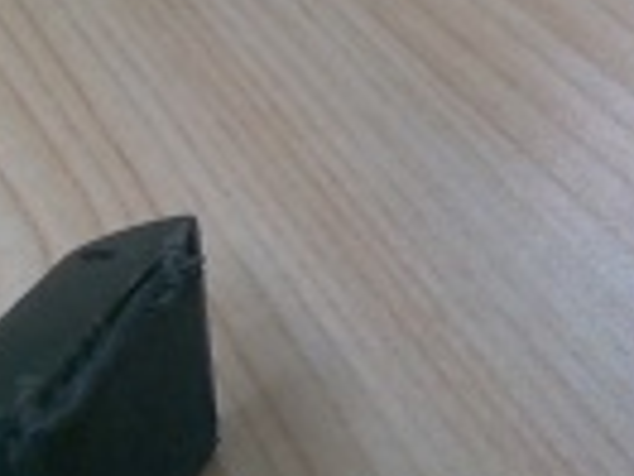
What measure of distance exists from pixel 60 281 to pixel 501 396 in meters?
0.045

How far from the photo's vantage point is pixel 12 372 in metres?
0.066

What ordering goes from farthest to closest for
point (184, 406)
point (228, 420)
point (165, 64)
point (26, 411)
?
1. point (165, 64)
2. point (228, 420)
3. point (184, 406)
4. point (26, 411)

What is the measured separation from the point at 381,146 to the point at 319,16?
0.069 ft

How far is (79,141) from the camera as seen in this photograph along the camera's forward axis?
124 mm

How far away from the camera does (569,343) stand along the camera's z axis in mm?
104

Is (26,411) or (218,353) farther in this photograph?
(218,353)

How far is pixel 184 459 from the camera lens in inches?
3.35

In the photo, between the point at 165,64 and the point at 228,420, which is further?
the point at 165,64

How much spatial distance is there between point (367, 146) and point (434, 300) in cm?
2.1

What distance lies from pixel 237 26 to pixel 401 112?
0.079ft

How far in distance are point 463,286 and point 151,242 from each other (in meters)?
0.037

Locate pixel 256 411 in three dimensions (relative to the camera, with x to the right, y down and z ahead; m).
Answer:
(-0.005, 0.017, 0.105)

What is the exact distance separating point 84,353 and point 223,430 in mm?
39

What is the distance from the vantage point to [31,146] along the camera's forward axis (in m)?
0.124

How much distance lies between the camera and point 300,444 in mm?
103

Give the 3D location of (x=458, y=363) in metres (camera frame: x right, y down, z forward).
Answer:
(0.015, 0.013, 0.105)

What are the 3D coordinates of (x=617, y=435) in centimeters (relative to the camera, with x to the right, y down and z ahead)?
(2.9, 1.9, 9.9)

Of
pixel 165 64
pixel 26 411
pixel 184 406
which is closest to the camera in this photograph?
pixel 26 411

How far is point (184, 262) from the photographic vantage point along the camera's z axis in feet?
0.274

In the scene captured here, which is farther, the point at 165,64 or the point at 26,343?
the point at 165,64

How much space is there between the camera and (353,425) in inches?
4.06

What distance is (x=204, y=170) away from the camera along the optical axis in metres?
0.120
